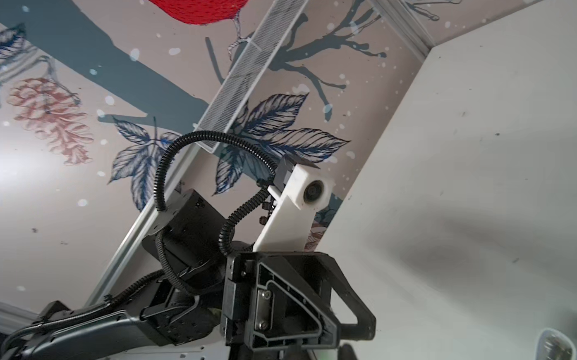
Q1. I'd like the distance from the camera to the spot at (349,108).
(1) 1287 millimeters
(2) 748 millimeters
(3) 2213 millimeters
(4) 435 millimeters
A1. 2

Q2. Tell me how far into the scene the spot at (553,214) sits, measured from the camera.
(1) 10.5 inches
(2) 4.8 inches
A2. 1

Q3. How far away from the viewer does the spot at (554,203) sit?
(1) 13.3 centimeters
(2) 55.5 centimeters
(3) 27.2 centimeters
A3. 3

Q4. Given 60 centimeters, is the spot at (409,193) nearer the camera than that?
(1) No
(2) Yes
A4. 2

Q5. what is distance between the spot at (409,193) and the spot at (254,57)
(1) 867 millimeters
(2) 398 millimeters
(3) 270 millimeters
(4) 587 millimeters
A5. 2

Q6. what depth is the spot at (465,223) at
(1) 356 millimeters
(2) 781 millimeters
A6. 1

